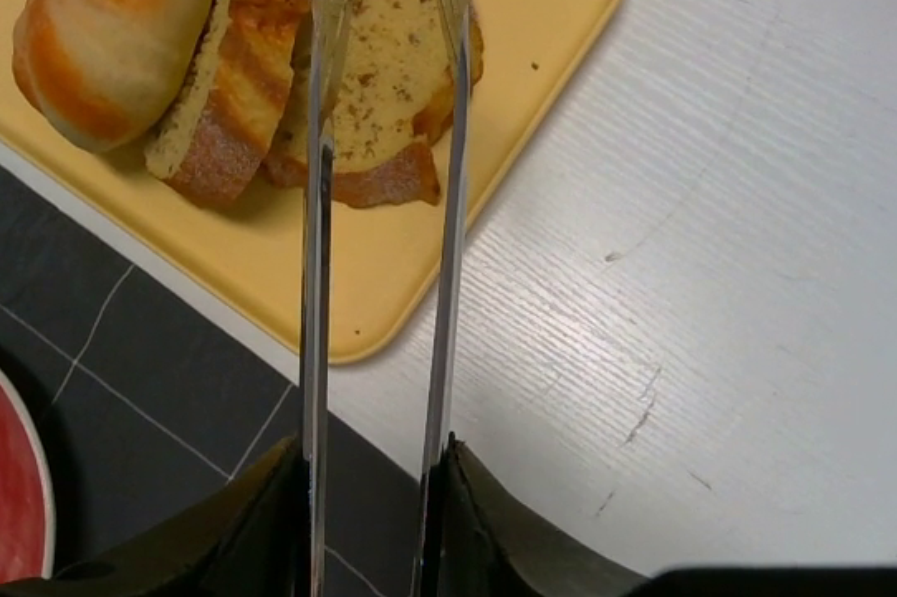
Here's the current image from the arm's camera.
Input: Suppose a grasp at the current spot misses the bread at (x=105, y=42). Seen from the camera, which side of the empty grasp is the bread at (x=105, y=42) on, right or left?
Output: left
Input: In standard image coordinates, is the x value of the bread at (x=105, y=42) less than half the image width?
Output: yes
